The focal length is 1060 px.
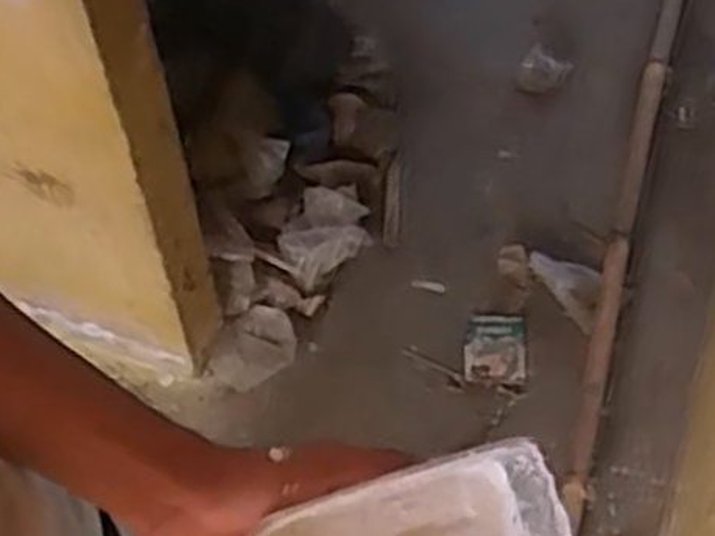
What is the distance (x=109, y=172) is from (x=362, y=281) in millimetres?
572

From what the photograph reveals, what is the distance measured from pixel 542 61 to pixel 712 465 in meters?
0.850

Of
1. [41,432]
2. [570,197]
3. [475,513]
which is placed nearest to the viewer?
[41,432]

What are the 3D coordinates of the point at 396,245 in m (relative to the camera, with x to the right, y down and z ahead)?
(0.064, -0.036, 1.709)

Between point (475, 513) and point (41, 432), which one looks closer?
point (41, 432)

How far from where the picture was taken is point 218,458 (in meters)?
0.507

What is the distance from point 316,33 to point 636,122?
0.564m

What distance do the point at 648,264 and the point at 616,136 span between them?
8.90 inches

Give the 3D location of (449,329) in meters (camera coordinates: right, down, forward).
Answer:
(0.145, 0.096, 1.655)

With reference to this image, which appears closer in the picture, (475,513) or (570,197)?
(475,513)

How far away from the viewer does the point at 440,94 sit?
6.250ft

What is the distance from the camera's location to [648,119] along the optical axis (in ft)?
5.768

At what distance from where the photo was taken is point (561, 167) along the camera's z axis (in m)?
1.788

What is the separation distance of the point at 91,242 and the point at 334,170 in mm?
499

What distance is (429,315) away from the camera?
5.463ft

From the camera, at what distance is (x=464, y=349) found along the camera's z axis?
5.368 feet

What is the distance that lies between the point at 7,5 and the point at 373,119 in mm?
814

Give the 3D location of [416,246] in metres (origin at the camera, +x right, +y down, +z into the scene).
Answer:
(0.096, -0.034, 1.707)

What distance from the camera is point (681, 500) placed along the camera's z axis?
1.392 m

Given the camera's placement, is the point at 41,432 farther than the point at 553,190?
No

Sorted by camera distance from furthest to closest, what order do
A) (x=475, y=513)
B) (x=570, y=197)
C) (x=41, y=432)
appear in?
(x=570, y=197) > (x=475, y=513) > (x=41, y=432)

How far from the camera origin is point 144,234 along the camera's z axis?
130.4 centimetres

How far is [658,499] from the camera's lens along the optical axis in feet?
4.875
